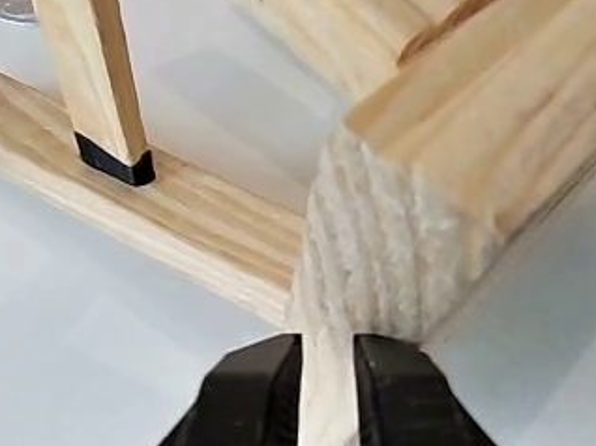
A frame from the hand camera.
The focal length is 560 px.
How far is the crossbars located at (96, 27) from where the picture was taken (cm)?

~19 cm

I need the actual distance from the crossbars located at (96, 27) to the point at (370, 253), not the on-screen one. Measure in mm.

~134 mm

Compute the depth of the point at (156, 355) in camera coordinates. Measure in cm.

~19 cm

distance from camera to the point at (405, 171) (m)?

~0.09 m

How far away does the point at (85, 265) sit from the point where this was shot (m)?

~0.22 m

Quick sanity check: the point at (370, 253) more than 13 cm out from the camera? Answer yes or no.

no

